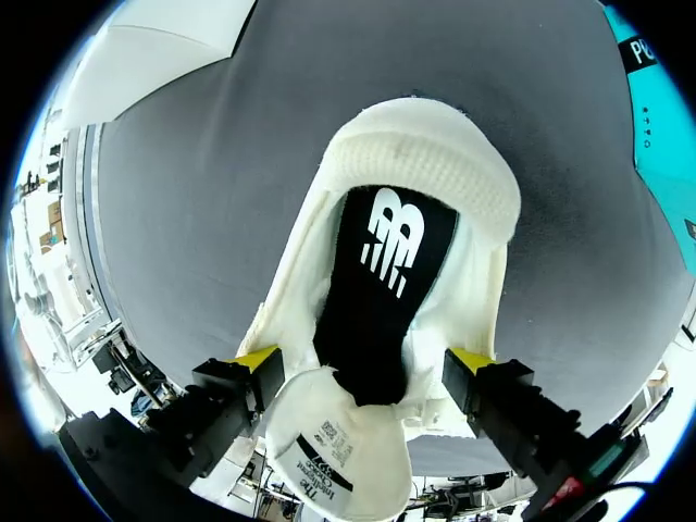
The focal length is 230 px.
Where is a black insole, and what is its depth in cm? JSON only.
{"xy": [395, 231], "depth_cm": 12.0}
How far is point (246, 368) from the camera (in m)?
0.074
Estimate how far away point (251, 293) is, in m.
0.201
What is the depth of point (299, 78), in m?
0.119
